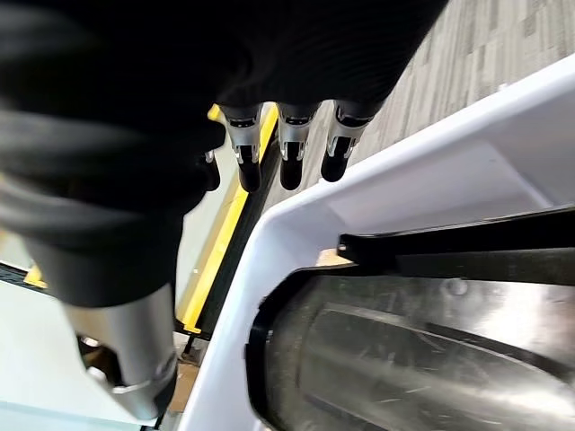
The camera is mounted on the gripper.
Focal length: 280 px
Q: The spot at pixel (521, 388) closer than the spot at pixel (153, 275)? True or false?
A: false
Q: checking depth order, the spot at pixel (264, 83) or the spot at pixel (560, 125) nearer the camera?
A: the spot at pixel (264, 83)
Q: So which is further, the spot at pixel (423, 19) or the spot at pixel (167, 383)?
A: the spot at pixel (167, 383)
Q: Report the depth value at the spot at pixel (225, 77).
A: 5.4 cm
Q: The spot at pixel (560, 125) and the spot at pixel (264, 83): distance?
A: 17.7 cm
